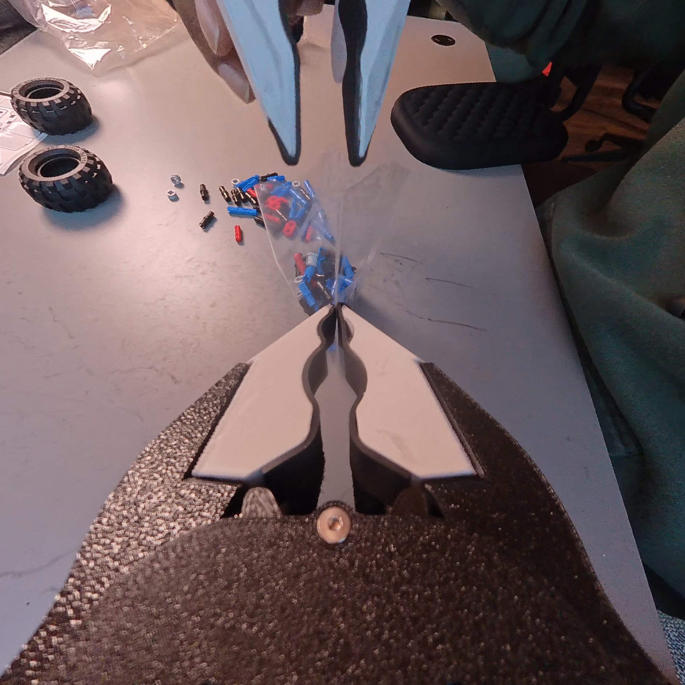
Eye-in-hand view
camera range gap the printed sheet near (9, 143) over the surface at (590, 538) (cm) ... 10.3
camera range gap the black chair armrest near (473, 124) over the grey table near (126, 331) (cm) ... 10.2
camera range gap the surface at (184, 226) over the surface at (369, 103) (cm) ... 12.9
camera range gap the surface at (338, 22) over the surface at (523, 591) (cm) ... 8.3
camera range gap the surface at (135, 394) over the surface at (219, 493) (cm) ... 11.1
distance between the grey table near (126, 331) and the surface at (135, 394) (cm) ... 4.5
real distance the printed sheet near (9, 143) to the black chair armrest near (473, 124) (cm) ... 42.9
